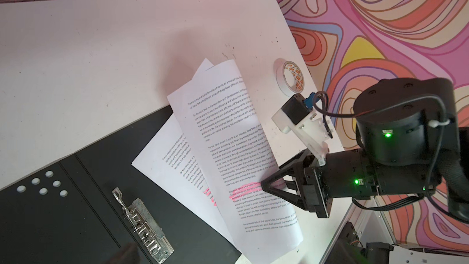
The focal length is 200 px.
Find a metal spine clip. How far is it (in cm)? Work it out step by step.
Pixel: (147, 230)
Opposite edges: (117, 187), (166, 258)
Span in the image = √((166 - 117)² + (258 - 187)²) = 86 px
Real span ≈ 13.2 cm
Distance = focal length · real span / span in the image = 200 · 13.2 / 86 = 30.7 cm
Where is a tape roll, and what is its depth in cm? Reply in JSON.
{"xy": [289, 76], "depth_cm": 54.6}
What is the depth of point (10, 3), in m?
0.274
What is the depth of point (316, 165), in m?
0.259
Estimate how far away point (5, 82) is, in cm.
25.6
